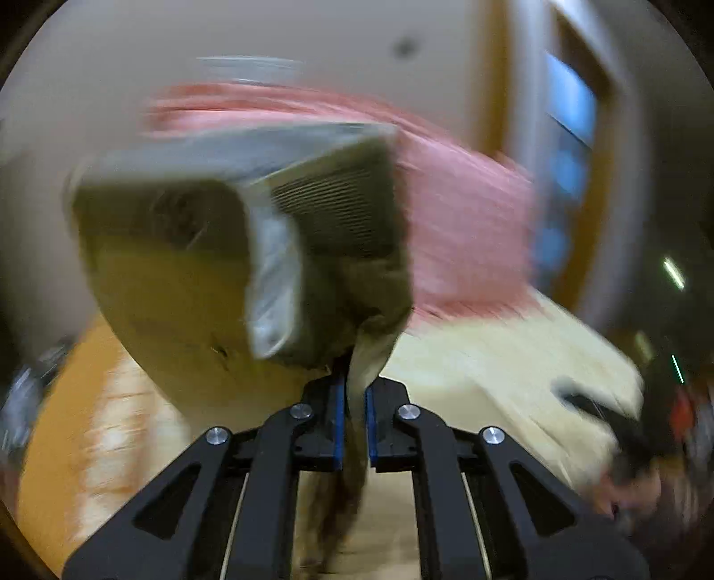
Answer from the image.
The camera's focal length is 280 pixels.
Roughly how far is the spot at pixel <420, 369> from the spot at pixel <577, 209> in the actual scene? (Unit: cm) No need to be exact. Leave out the unit. Answer: 175
Roughly how far is the spot at pixel <569, 308> from the spot at pixel <456, 214> in the actual scene? (Unit: cm) No need to be exact. Leave out the unit. Answer: 156
Roughly how far is the spot at pixel <280, 66> from the spot at pixel <569, 366> in the actual scene? (Unit: cm) No need to be exact. Leave out the unit. Answer: 83
